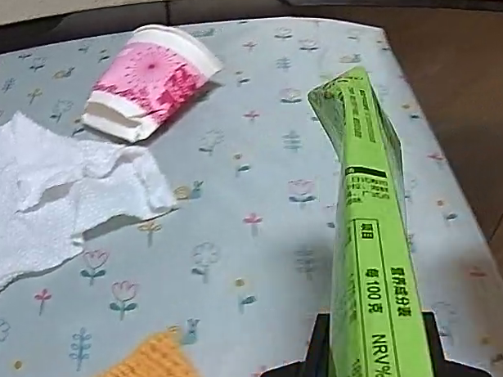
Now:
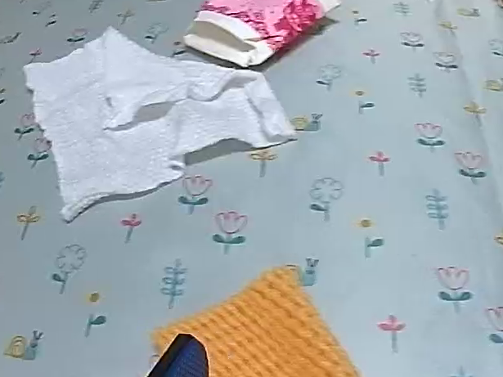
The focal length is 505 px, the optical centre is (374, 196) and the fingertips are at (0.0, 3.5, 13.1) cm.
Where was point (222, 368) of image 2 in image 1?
out of view
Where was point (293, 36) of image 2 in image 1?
[176, 107]
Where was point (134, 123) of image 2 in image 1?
[41, 204]
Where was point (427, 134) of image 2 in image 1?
[298, 191]
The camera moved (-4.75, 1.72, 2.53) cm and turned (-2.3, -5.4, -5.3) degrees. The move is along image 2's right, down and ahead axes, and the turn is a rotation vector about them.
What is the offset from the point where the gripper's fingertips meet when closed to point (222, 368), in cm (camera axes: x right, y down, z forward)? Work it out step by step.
In image 1: out of view, so can't triangulate
Depth ≈ 18.2 cm
Right of the camera ≈ -5.9 cm
Down from the camera ≈ 6.7 cm
Offset = (right, down, depth) − fingertips = (-5.9, 6.7, 18.2) − (0.0, 3.5, 13.1) = (-5.9, 3.2, 5.1) cm
Between the fingers? no
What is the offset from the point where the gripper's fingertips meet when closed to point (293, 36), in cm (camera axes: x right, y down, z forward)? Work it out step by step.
In image 1: (176, 107)
Lens distortion: too large to triangulate
Depth ≈ 31.4 cm
Right of the camera ≈ -5.3 cm
Down from the camera ≈ -10.4 cm
Offset = (right, down, depth) − fingertips = (-5.3, -10.4, 31.4) − (0.0, 3.5, 13.1) = (-5.3, -13.9, 18.3) cm
Between the fingers? no
